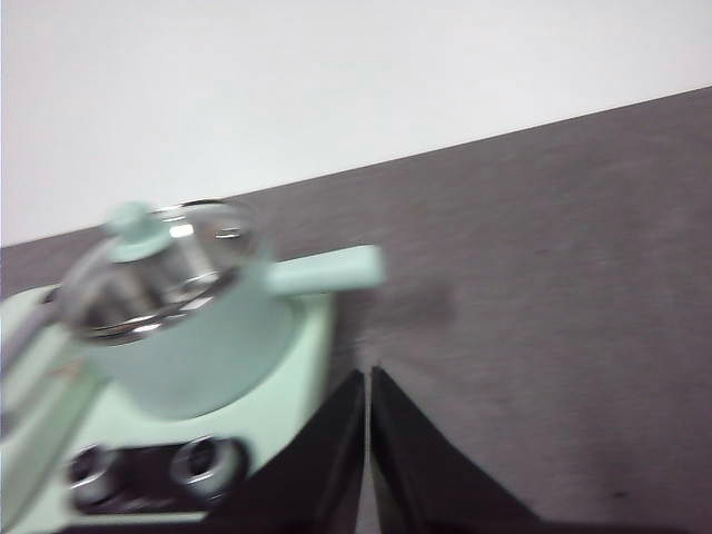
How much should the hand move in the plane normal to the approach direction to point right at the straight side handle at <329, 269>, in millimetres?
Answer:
25 millimetres left / 58 millimetres down
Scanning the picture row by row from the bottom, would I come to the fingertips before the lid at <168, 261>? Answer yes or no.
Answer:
yes
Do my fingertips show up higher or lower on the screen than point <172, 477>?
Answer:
higher
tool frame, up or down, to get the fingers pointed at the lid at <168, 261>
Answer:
down
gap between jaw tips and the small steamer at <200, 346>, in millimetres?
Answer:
approx. 235 millimetres
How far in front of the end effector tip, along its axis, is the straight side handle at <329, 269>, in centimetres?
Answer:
approx. 22.2 centimetres
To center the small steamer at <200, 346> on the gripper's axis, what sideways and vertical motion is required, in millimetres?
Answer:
108 millimetres left / 97 millimetres down
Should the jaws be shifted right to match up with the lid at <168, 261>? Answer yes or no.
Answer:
no
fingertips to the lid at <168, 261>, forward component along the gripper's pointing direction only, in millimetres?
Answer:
approx. 233 millimetres
